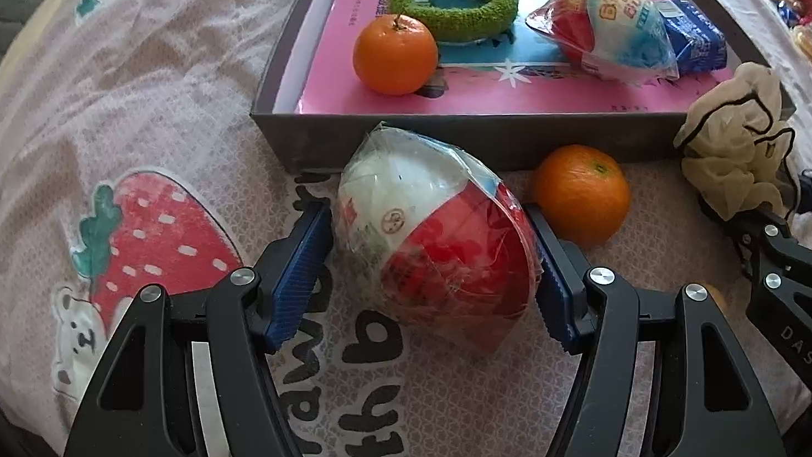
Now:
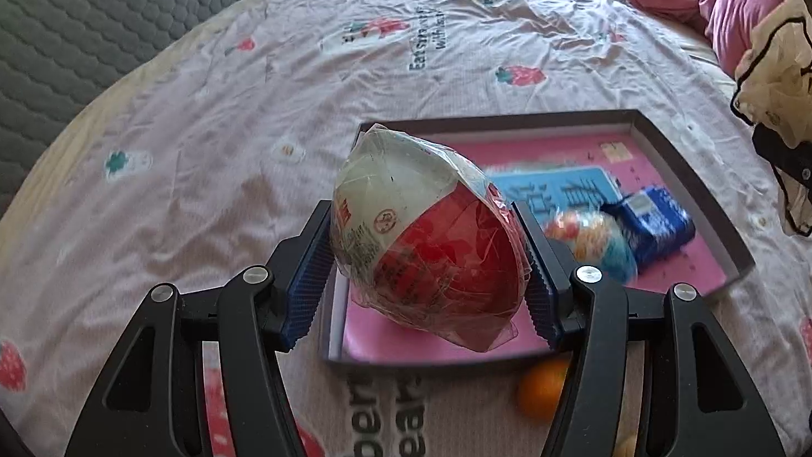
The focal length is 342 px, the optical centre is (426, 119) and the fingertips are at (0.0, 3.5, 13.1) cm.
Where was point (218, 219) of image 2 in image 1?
[177, 15]
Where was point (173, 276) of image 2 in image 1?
[121, 83]
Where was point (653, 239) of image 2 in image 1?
[686, 40]
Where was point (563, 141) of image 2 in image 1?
out of view
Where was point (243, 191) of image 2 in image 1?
out of view
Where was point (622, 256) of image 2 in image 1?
[659, 30]
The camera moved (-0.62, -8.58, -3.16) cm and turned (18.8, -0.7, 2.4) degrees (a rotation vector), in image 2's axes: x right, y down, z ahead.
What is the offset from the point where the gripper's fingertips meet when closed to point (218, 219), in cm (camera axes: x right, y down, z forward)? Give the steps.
Same point in image 1: (177, 15)
Lens distortion: too large to triangulate
Depth by eye ≈ 24.5 cm
Right of the camera ≈ -17.8 cm
Down from the camera ≈ 8.6 cm
Offset = (right, down, depth) - fingertips = (-17.8, 8.6, 24.5) - (0.0, 3.5, 13.1) = (-17.8, 5.1, 11.4) cm
Between the fingers? no
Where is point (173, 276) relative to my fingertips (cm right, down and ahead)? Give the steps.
Same point in image 1: (121, 83)
Lens distortion: too large to triangulate
Depth by eye ≈ 19.4 cm
Right of the camera ≈ -19.9 cm
Down from the camera ≈ 12.5 cm
Offset = (right, down, depth) - fingertips = (-19.9, 12.5, 19.4) - (0.0, 3.5, 13.1) = (-19.9, 9.0, 6.3) cm
Between the fingers? no
